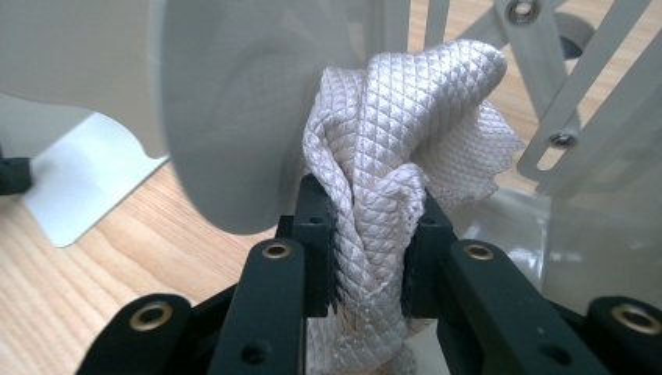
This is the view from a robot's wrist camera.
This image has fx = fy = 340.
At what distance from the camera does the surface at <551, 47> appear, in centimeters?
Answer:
11.5 cm
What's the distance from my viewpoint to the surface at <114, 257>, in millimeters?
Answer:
192 mm
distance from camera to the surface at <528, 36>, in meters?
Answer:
0.114 m
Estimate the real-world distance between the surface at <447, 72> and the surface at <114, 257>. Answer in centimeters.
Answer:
19.9 cm
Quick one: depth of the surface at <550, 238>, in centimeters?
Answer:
16.5 cm
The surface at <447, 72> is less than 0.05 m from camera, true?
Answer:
No
